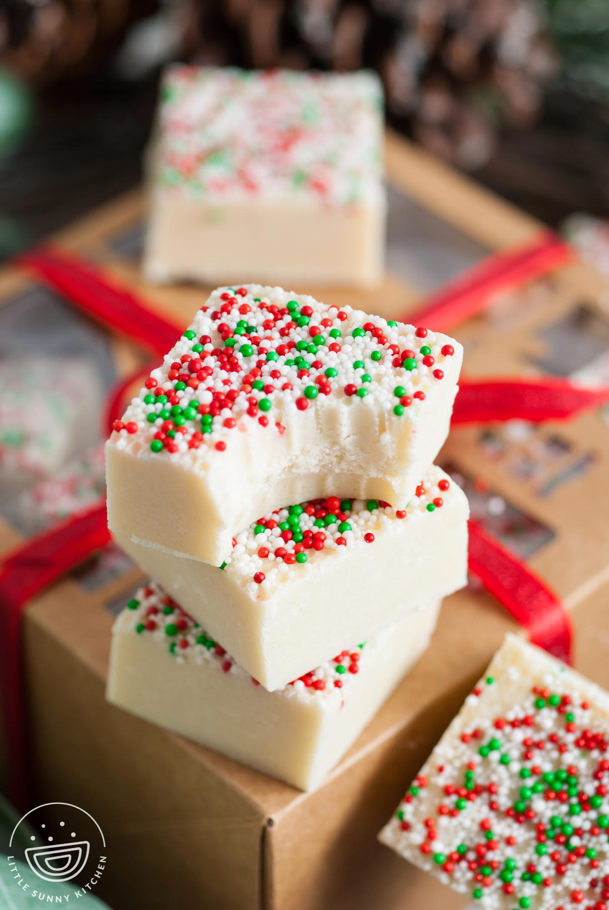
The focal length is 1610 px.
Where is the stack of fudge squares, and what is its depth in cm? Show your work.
Pixel: (284, 524)
Edge pixels: (244, 760), (317, 302)
Apparent size = √((317 - 244)² + (760 - 302)²) = 464 px
Physical size ≈ 5.0 cm
Distance = focal length × physical size / apparent size = 1610 × 5.0 / 464 = 17.3 cm
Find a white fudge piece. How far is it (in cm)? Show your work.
Pixel: (275, 418)
Edge pixels: (109, 478), (461, 350)
Apparent size = √((461 - 109)² + (478 - 350)²) = 375 px
Physical size ≈ 3.9 cm
Distance = focal length × physical size / apparent size = 1610 × 3.9 / 375 = 16.7 cm
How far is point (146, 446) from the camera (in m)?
0.163
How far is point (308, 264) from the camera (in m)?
0.252
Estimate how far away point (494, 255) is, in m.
0.261
